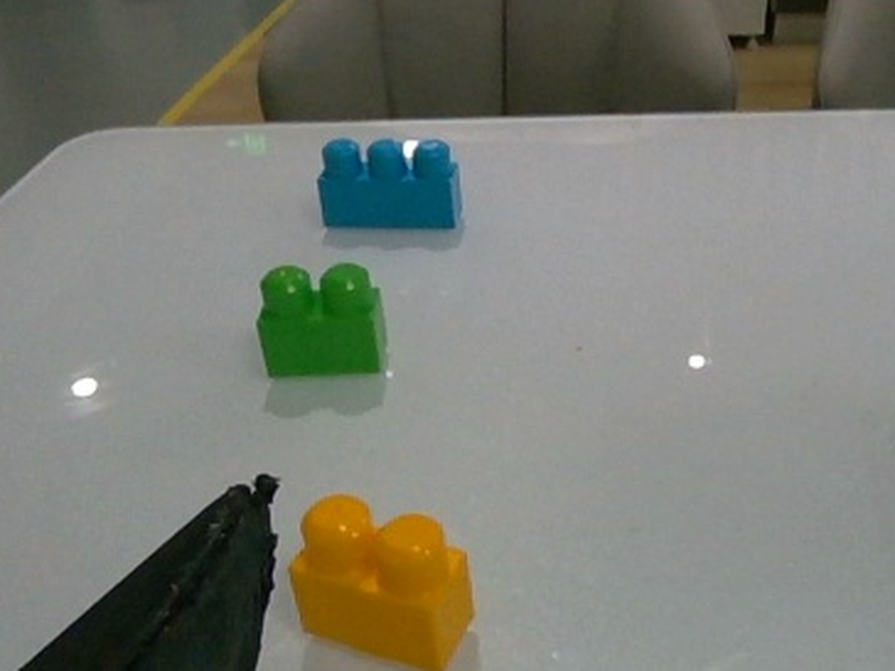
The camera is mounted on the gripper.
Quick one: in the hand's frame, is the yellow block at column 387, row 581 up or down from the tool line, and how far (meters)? 0.217 m down
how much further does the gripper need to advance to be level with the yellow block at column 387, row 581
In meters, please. 0.181 m
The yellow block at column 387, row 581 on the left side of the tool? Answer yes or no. yes
